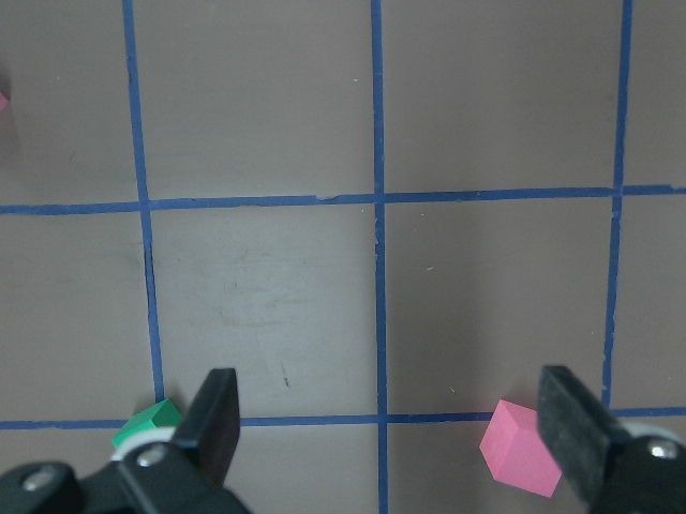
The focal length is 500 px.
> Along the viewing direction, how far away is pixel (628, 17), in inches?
18.8 in
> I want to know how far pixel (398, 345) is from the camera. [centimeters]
52.6 cm
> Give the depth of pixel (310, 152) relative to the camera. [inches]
19.6 in
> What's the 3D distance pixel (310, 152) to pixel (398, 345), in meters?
0.218 m
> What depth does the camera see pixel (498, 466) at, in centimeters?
48.5 cm
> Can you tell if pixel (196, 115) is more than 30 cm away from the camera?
Yep
